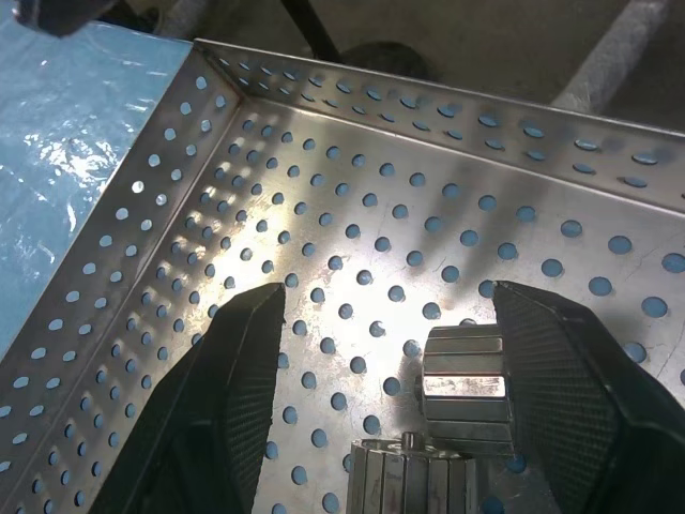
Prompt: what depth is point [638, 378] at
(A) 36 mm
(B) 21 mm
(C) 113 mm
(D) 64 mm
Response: (D)

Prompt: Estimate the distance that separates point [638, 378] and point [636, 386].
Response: 2 mm

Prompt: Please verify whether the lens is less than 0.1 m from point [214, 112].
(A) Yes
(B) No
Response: (B)

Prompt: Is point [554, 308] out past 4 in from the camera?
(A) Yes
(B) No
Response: (B)

